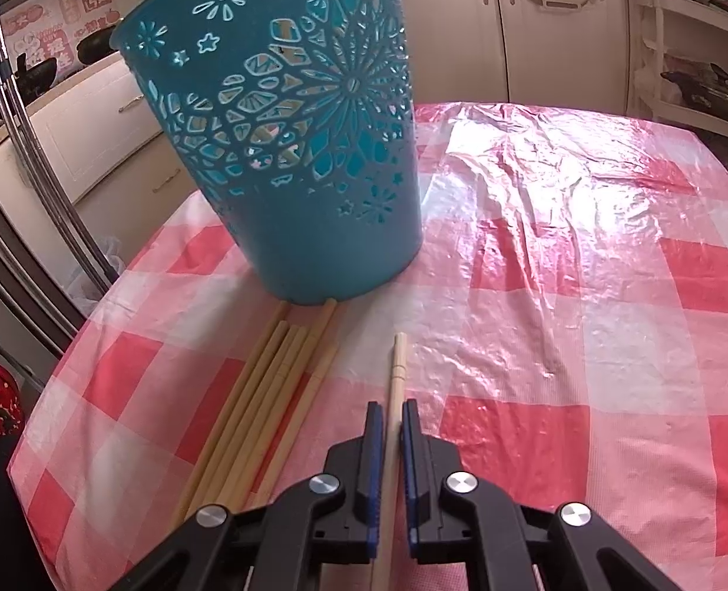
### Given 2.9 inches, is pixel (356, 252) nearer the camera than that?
No.

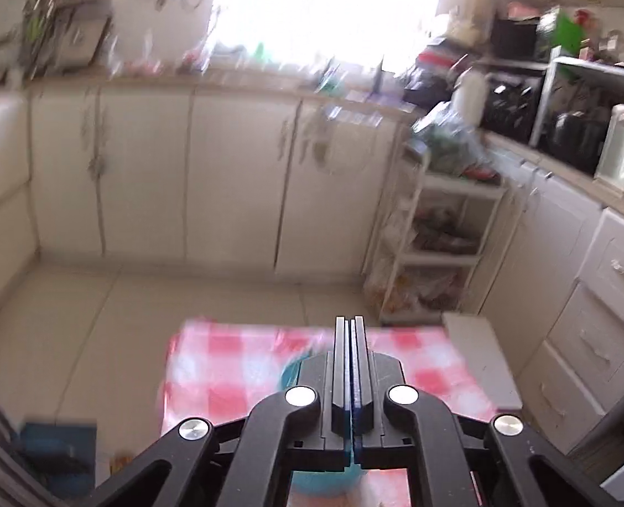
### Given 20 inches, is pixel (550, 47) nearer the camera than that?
No.

